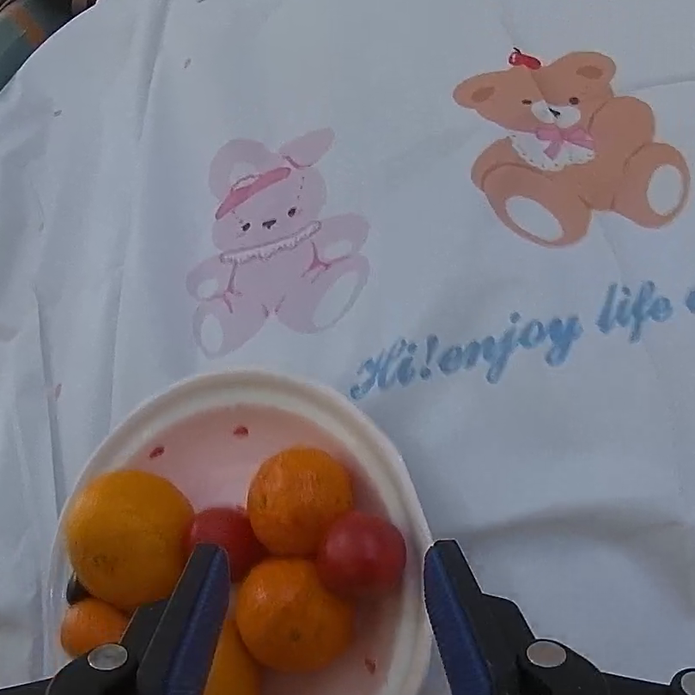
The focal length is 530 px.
Suppose someone stood far beyond both objects, looking straight back toward the camera. Which would be farther from them, the red tomato at 358,562 or the pink rabbit?

the red tomato

Does `assert z(the pink rabbit) >= z(the red tomato at 358,562)` pass, with z the distance along the camera's optical axis?

yes

Rejecting the object shown higher in the frame, which of the red tomato at 358,562 or the pink rabbit would be chosen?

the red tomato

